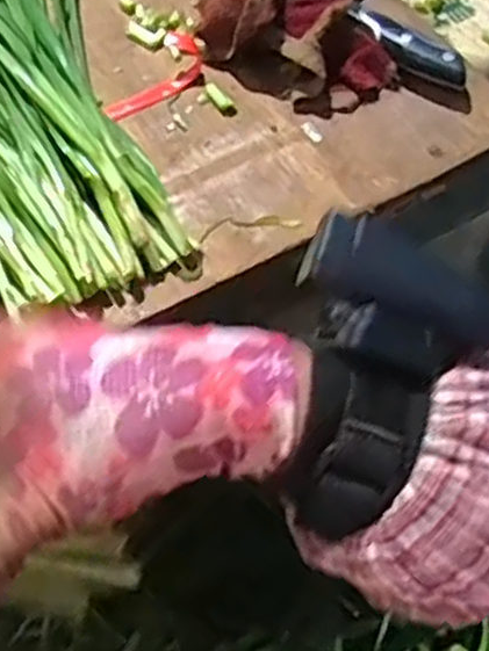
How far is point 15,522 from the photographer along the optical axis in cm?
27.3

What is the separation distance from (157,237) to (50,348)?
20.8 cm

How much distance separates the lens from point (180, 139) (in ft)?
1.742

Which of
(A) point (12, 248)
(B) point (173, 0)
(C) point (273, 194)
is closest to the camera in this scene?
(A) point (12, 248)

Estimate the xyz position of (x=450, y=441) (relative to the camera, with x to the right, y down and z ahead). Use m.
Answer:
(0.064, 0.036, 0.279)

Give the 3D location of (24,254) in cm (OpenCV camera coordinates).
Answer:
(-11.9, -3.8, 46.1)

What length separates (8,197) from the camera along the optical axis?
1.548ft

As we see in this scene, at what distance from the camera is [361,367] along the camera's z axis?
0.291 m

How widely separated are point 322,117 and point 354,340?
0.289m

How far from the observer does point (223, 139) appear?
532 mm

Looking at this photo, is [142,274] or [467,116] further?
[467,116]

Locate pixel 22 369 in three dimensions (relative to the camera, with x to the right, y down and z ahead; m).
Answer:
(-0.072, 0.014, 0.280)

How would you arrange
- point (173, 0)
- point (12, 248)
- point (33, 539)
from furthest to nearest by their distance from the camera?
1. point (173, 0)
2. point (12, 248)
3. point (33, 539)

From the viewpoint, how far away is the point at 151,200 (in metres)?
0.486

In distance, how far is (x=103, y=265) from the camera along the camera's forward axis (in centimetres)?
47.2

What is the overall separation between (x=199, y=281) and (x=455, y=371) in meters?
0.215

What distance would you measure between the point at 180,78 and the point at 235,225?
127mm

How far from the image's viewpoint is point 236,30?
54.0cm

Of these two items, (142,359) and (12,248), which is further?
(12,248)

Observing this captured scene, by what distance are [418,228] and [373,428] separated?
45.0cm

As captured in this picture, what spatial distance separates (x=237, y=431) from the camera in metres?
0.278

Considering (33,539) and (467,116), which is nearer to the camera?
(33,539)
